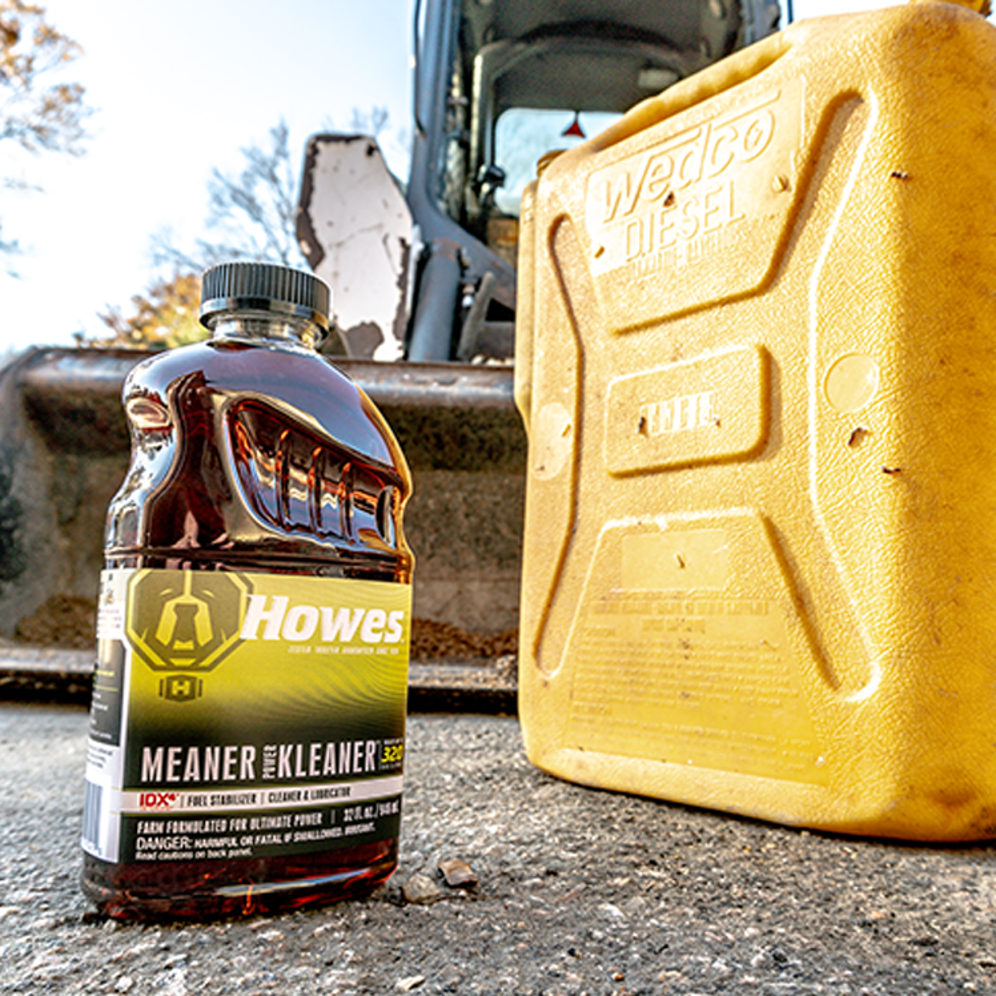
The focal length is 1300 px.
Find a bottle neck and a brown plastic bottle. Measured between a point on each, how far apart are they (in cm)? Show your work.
Bottle neck: pixel (266, 329), depth ≈ 44.8 cm
Brown plastic bottle: pixel (248, 625), depth ≈ 39.4 cm
Offset across the image ≈ 9.7 cm
Depth offset = 44.8 - 39.4 = 5.4 cm
Straight-line distance = sqrt(offset across the image^2 + depth offset^2) = sqrt(9.7^2 + 5.4^2) = 11.1 cm
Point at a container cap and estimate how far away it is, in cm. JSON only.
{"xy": [264, 292], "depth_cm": 43.0}
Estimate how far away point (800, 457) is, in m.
0.517
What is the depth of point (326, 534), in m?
0.433
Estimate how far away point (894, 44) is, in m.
0.503
